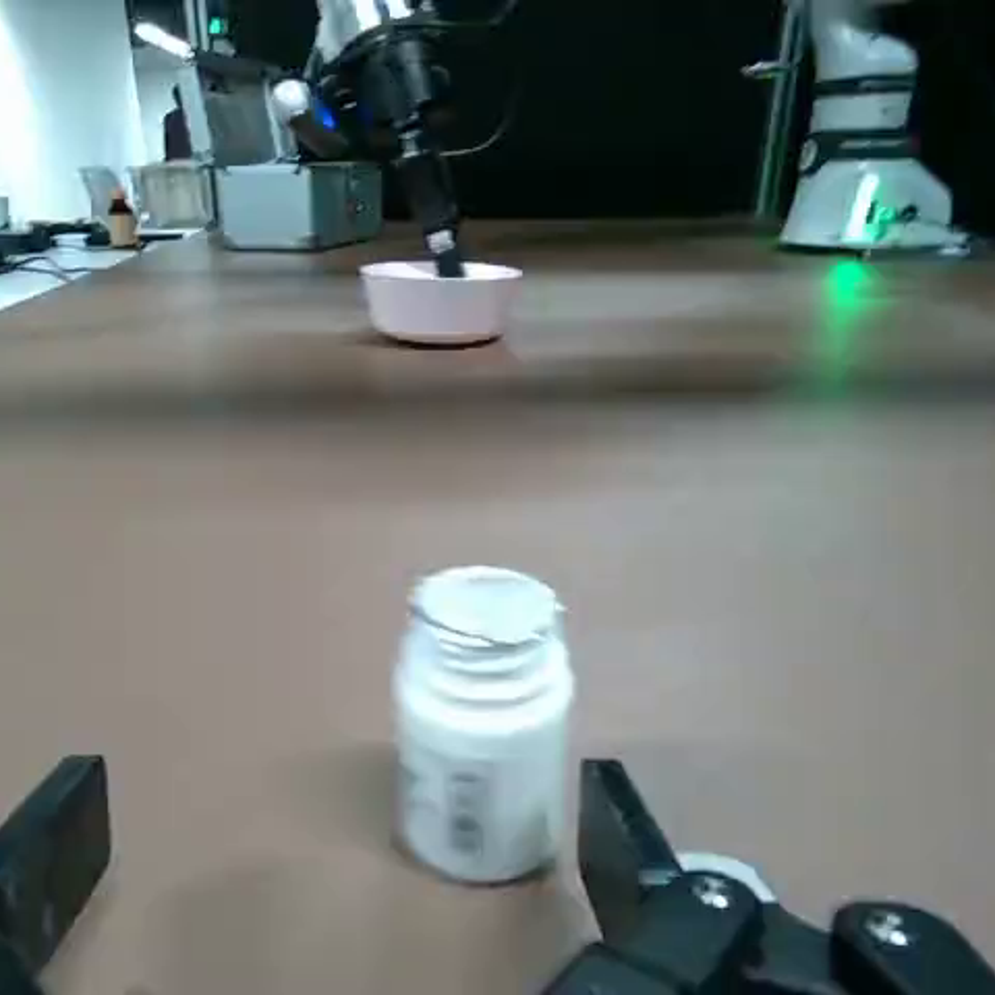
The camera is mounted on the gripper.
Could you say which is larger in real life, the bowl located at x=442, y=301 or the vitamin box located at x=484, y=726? the bowl
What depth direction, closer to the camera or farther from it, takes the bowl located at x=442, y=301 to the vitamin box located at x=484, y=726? closer
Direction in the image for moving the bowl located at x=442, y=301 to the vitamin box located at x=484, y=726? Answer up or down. down
